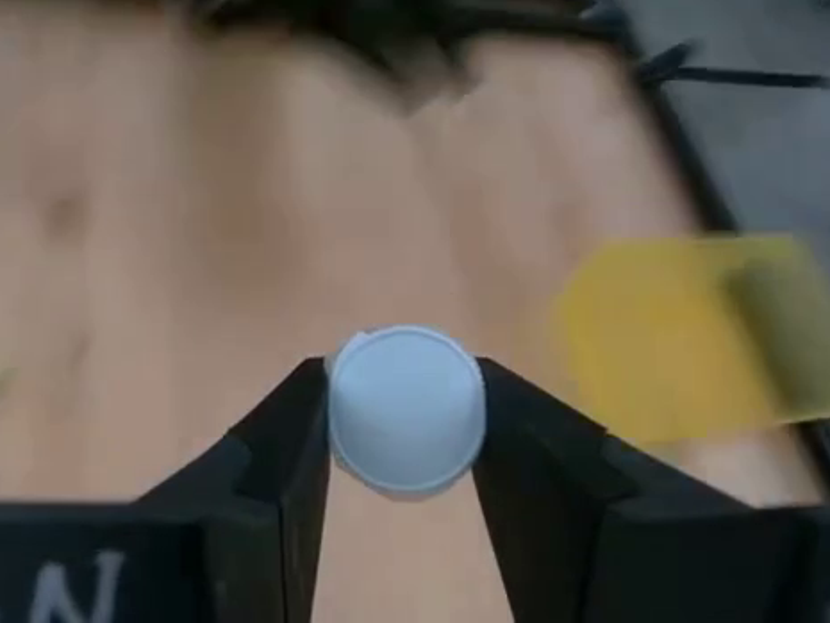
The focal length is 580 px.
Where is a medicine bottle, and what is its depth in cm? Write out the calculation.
Location: (406, 411)
Edge pixels: (407, 325), (407, 497)
Size in the image = 497 − 325 = 172 px
Actual size ≈ 2.8 cm
Distance from the camera = focal length × actual size / size in the image = 580 × 2.8 / 172 = 9.4 cm
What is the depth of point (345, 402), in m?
0.096
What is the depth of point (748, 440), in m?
0.417
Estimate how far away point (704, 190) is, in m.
0.520
